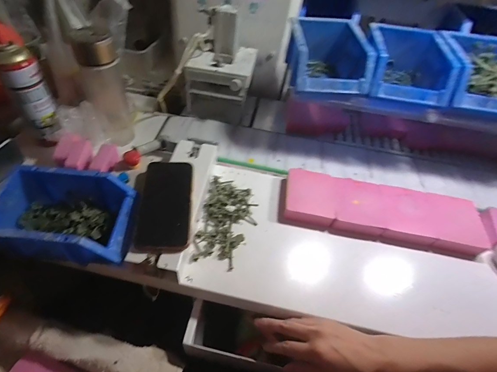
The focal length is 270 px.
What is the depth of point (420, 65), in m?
0.444
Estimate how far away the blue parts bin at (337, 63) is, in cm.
50.4
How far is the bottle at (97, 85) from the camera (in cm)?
51.4
